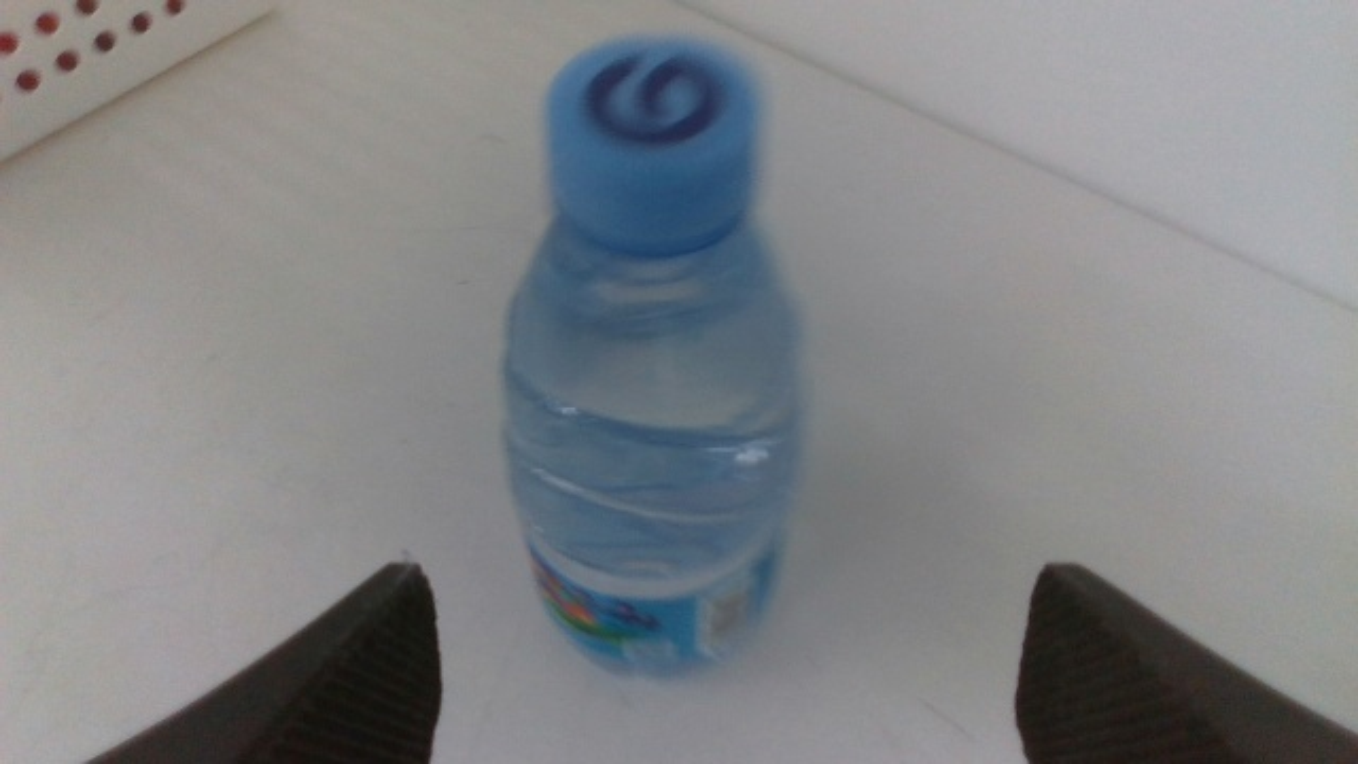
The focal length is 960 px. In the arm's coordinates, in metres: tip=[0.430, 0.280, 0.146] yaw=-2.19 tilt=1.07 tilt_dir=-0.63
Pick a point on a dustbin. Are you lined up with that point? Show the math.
Dustbin: at (96, 51)
Where the gripper would land, going straight down: below the picture
Gap right in the picture: about -0.232 m
Gap up in the picture: about 0.289 m
Picture right, in the arm's axes = (cos(yaw), sin(yaw)) = (cos(-2.19), sin(-2.19)) = (-0.580, -0.814)
Picture up, in the arm's axes = (-sin(yaw), cos(yaw)) = (0.814, -0.580)
Move = gap right * picture right + gap up * picture up = -0.232 * (-0.580, -0.814) + 0.289 * (0.814, -0.580) = (0.370, 0.021) m
Goal = tip + move = (0.430, 0.280) + (0.370, 0.021) = (0.800, 0.301) m
Distance to move = sqrt(0.370^2 + 0.021^2) = 0.371 m
Lined up (within 0.02 m)? 0.371 >= 0.02, so no
